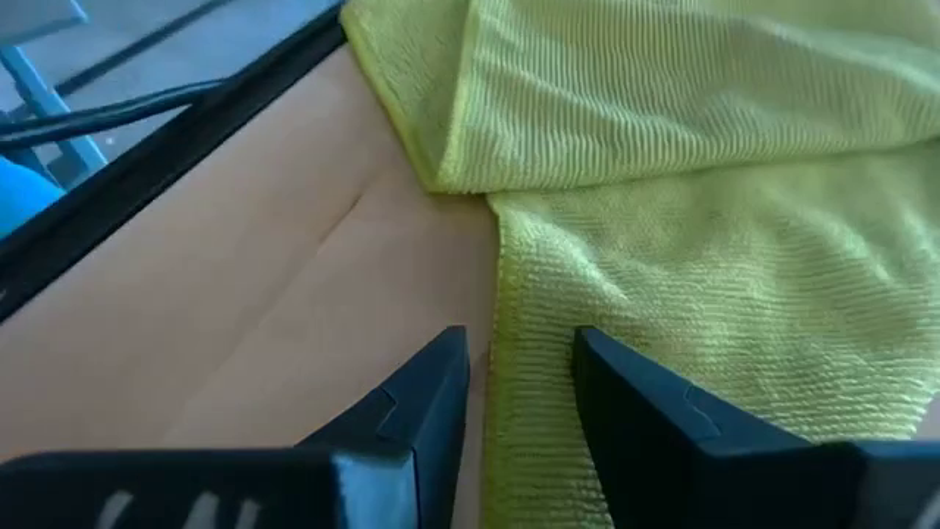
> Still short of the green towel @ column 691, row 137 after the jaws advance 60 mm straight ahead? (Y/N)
N.
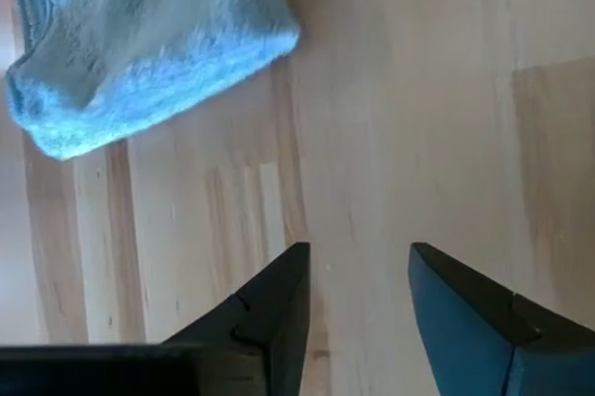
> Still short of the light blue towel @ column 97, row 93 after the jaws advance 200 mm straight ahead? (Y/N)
N.
